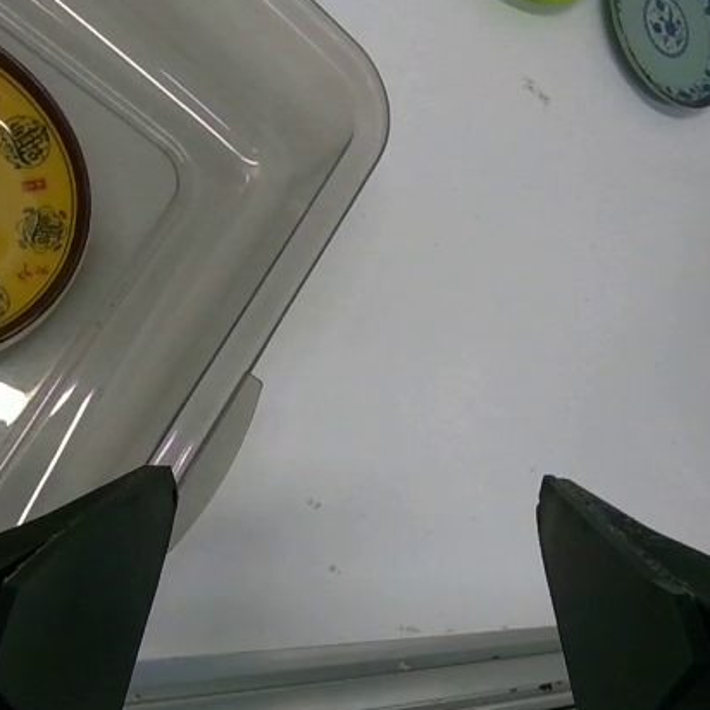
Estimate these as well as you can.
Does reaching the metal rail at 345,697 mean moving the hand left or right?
Left.
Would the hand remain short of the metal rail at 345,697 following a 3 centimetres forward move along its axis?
Yes.
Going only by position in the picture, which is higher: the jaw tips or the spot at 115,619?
The jaw tips.
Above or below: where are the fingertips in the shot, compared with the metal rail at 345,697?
Above.
